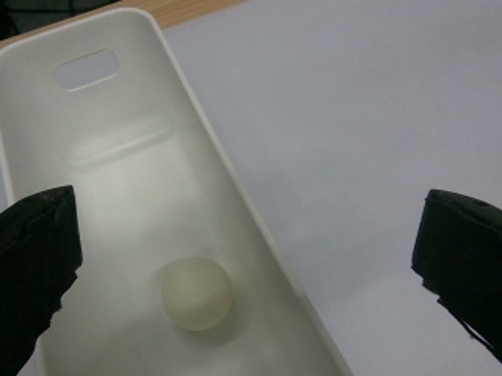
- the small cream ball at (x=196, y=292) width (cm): 4
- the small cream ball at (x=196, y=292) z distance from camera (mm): 208
